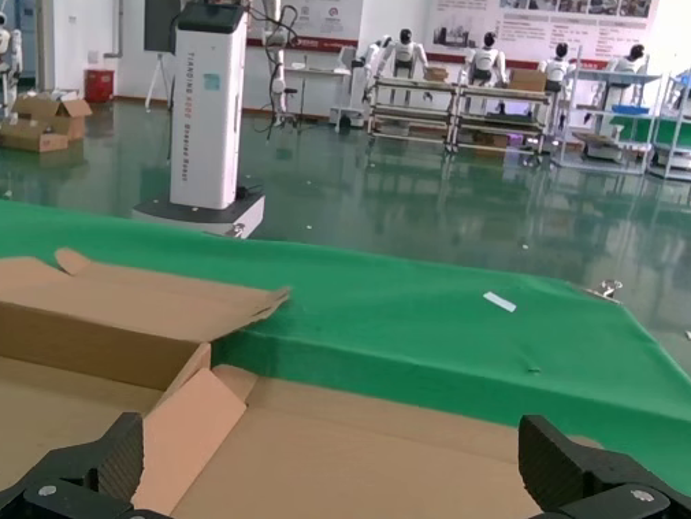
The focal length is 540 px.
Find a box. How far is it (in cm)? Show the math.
Position in the image: (526, 81)
Edges: (511, 79), (545, 82)
Size in pixels = sqrt((545 - 511)^2 + (82 - 79)^2) = 34 px
Real size ≈ 34.1 cm
Depth = focal length * real size / size in pixels = 540 * 34.1 / 34 = 541.6 cm
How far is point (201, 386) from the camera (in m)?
0.397
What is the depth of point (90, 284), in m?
0.628
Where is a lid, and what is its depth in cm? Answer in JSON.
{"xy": [127, 297], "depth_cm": 58.5}
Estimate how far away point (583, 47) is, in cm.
600.4
